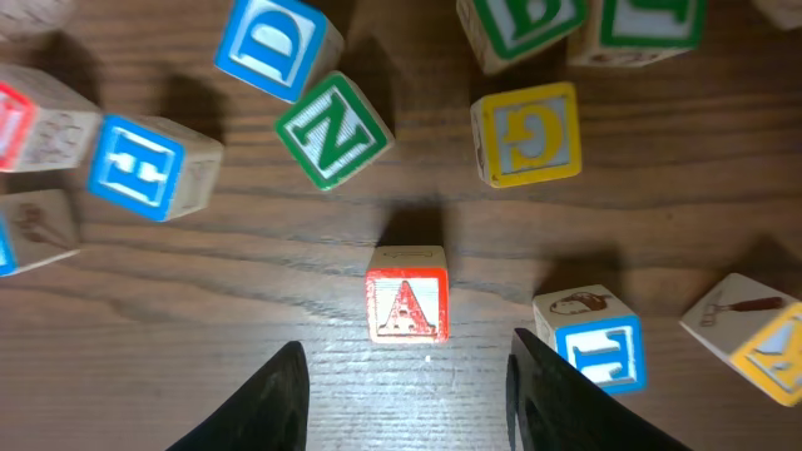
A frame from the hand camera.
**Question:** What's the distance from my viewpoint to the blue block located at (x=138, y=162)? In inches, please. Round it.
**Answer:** around 6 inches

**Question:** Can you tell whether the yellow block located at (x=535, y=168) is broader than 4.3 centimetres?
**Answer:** no

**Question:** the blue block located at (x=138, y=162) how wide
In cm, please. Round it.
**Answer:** around 3 centimetres

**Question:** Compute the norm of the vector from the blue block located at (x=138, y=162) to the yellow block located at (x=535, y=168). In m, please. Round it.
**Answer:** around 0.14 metres

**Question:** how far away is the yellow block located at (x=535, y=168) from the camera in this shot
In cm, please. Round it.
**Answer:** around 13 centimetres

